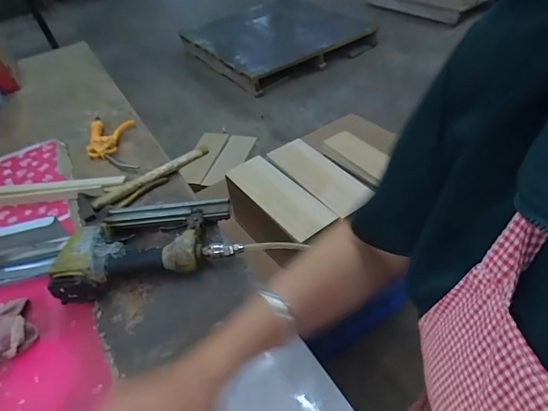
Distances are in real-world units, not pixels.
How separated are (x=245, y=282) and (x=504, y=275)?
35.6cm

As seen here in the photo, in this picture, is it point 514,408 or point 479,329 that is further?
point 479,329

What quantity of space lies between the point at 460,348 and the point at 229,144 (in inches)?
45.61

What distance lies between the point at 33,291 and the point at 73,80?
2.326 ft

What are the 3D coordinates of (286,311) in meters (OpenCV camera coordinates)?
(0.012, 0.103, 0.340)

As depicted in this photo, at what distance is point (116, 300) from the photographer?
50.8 centimetres

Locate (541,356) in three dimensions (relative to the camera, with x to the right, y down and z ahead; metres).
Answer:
(0.125, 0.071, 0.159)

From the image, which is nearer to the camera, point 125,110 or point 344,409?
point 344,409

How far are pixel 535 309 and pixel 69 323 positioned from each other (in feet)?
1.710

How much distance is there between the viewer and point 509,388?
0.565 feet

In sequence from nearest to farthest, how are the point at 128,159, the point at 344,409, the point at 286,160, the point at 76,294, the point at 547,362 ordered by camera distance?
the point at 547,362, the point at 344,409, the point at 76,294, the point at 128,159, the point at 286,160

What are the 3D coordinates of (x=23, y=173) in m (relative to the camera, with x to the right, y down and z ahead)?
(-0.507, -0.065, 0.730)

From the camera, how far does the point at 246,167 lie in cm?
83.7

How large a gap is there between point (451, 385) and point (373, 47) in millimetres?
2691

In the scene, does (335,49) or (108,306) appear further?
(335,49)

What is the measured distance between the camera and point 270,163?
2.754ft

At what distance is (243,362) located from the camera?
307 millimetres

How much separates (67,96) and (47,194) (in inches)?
19.01

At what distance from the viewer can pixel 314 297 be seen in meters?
0.354

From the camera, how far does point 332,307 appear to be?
1.188 ft

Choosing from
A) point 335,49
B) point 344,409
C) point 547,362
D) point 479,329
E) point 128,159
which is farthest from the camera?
point 335,49

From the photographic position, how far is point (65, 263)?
0.479m

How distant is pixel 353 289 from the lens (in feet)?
1.220
